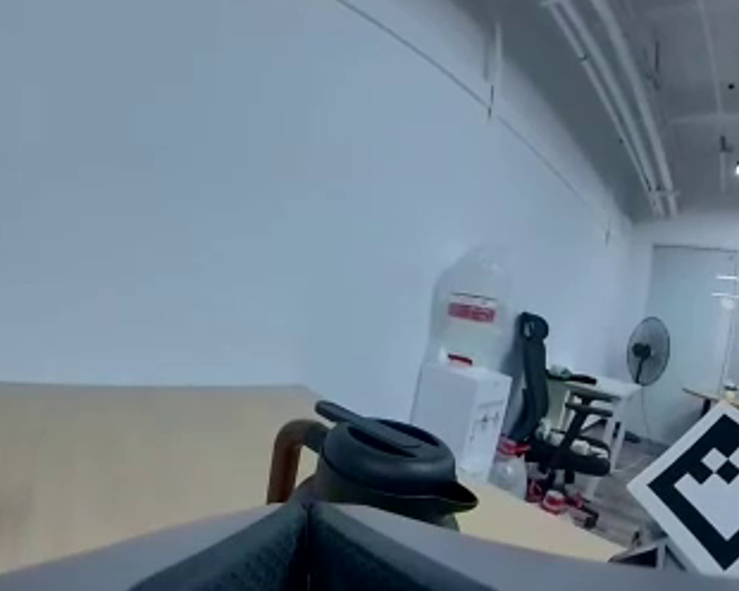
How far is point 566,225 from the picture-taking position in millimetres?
2461

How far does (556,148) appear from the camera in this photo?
2309 mm

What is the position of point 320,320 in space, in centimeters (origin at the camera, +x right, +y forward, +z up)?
(-16.9, 124.5, -8.7)

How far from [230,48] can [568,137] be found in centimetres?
241.4

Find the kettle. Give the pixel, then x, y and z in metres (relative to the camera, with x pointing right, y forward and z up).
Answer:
(365, 463), at (0.000, 0.228, -0.113)

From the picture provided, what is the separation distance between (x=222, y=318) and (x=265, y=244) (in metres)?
0.266

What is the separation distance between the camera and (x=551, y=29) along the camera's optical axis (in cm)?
224.7

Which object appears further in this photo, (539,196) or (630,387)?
(630,387)

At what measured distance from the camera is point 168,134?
86.4 cm

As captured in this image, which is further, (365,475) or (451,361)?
(451,361)

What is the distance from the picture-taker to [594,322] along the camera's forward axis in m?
3.018

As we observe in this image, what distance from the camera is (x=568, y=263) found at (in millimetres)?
2534

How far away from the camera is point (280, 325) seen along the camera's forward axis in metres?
1.144

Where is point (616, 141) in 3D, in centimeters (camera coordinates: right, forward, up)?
(247.7, 323.3, 154.1)

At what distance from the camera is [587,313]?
2.883 metres

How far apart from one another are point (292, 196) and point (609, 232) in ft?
10.284

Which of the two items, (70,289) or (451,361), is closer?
(70,289)

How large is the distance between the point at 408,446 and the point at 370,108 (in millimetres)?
1337
